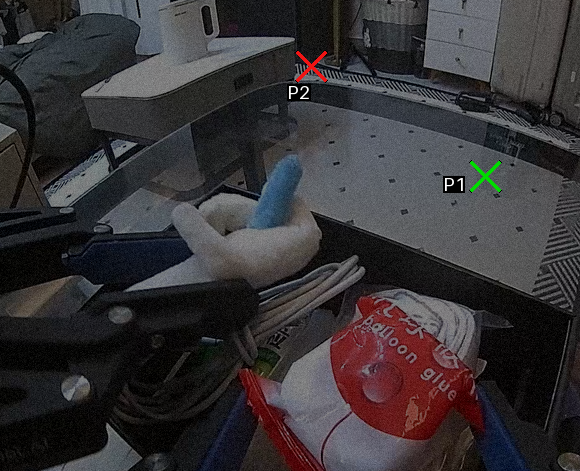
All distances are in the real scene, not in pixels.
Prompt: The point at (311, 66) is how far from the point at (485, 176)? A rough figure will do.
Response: ~77 inches

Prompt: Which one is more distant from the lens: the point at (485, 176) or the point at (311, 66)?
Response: The point at (311, 66)

